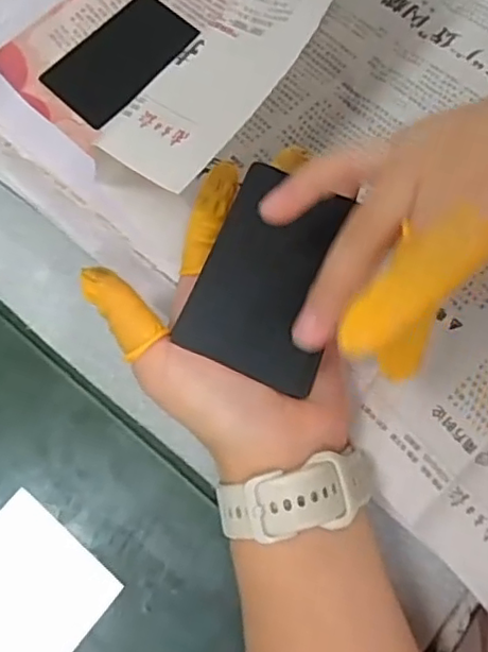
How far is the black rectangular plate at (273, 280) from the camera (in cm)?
27.5
